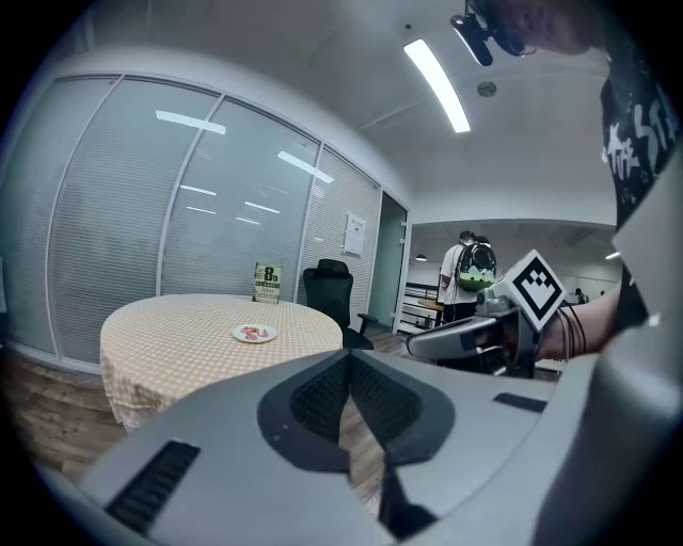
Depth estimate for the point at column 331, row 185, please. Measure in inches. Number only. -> 64.3
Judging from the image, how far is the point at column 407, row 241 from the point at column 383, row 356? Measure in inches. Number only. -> 118.7
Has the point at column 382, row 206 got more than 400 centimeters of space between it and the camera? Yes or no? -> No.
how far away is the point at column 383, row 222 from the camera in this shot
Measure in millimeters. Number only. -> 3034
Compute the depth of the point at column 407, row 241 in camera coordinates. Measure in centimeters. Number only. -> 282.3
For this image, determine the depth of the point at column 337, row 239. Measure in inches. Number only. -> 69.4
